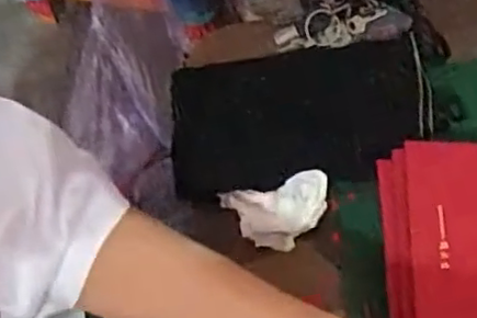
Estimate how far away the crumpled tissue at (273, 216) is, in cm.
50.0
